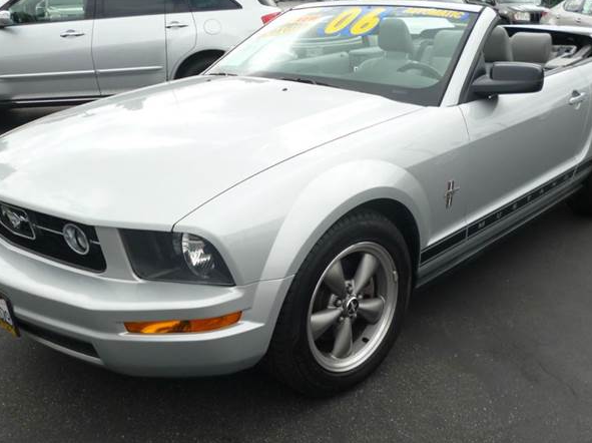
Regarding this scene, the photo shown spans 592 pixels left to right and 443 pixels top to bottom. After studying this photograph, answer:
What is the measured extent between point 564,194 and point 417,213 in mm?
1765

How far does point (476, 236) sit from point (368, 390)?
3.13 ft

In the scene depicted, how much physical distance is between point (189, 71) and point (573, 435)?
20.2ft

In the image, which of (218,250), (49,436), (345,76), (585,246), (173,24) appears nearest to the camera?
(218,250)

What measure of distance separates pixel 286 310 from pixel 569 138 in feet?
8.05

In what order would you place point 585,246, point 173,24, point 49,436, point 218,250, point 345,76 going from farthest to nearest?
1. point 173,24
2. point 585,246
3. point 345,76
4. point 49,436
5. point 218,250

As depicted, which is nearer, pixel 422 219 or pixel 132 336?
pixel 132 336

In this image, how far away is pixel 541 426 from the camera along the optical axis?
251cm

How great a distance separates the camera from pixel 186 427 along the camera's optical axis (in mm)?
2521

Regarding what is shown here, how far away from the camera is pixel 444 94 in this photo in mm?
3019

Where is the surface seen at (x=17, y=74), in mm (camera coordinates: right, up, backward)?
(-3027, 1597, -7246)

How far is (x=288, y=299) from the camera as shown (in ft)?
7.38

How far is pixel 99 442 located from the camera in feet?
8.01

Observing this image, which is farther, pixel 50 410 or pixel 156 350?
pixel 50 410

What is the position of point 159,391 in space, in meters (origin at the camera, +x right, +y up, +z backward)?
(-0.55, -0.69, -2.74)

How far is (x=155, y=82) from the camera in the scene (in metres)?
7.44

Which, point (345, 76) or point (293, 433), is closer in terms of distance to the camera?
point (293, 433)

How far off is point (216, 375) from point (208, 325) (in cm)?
22

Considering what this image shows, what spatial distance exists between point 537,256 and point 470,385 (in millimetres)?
1626

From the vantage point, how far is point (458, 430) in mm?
2489

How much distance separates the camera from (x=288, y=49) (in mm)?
3673

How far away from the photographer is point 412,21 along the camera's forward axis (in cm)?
346

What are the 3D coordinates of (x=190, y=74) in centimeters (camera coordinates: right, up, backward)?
(-119, 166, -752)
